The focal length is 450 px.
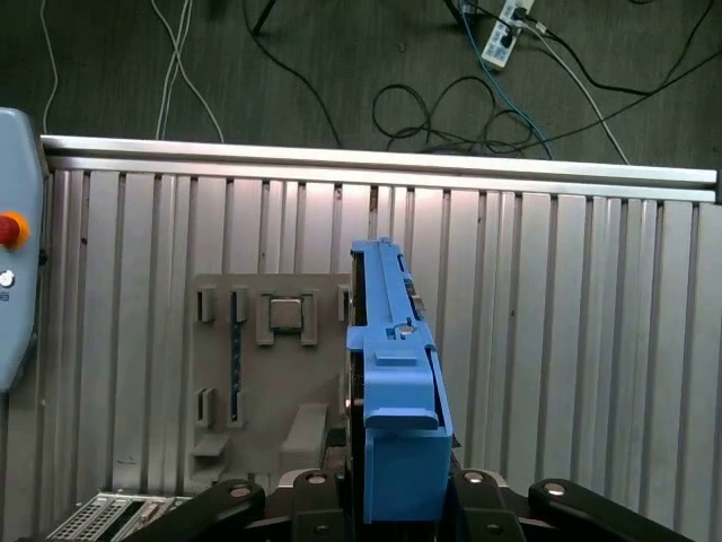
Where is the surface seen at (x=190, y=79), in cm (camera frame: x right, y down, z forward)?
(-50.7, -59.1, 133.7)

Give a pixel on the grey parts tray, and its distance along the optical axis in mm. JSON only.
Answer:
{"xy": [265, 374], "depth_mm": 488}

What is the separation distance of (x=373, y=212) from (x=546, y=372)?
0.262 m

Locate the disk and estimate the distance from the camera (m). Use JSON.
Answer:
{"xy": [395, 383], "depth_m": 0.107}

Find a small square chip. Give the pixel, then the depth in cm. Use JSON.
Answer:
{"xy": [289, 313], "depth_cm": 47.4}

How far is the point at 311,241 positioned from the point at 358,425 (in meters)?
0.389

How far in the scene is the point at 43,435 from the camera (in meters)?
0.495

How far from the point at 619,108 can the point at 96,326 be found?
4.900ft

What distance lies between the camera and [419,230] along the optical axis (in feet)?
1.628

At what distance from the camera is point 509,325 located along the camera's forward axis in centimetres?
49.9

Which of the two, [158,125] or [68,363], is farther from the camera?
[158,125]

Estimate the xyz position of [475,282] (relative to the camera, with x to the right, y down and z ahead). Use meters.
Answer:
(0.130, 0.007, 0.499)

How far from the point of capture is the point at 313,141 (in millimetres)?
1336

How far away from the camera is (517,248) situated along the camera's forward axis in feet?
1.638

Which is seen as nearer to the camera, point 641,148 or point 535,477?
point 535,477

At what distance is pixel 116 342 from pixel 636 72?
1.568 metres

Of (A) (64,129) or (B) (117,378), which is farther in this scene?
(A) (64,129)

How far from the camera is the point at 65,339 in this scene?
1.621 feet

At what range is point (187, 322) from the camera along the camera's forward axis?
0.494 m

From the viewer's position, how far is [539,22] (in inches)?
52.50
